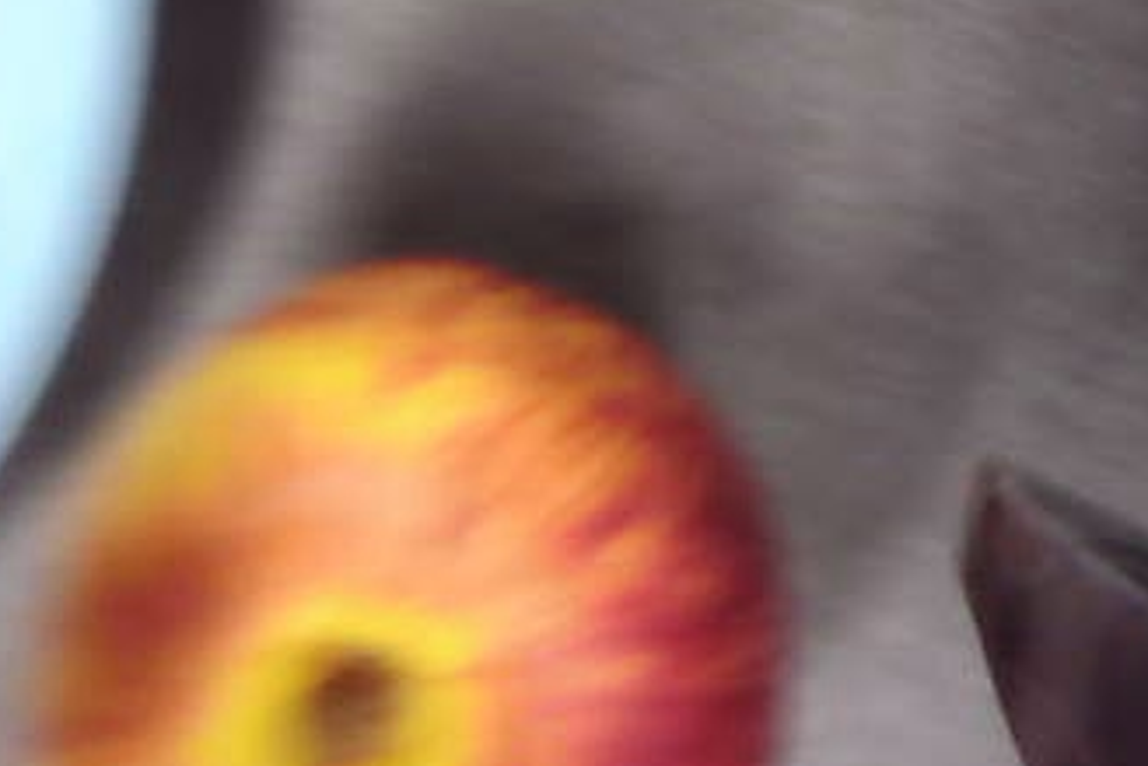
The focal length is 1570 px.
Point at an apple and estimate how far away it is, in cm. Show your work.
Position in the image: (411, 648)
Endpoints: (43, 652), (782, 652)
Size in the image = 782 - 43 = 739 px
Actual size: about 6.3 cm
Depth = focal length * actual size / size in the image = 1570 * 6.3 / 739 = 13.4 cm
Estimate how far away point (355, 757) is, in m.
0.13
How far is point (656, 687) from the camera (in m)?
0.13
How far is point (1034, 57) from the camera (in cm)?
18.8
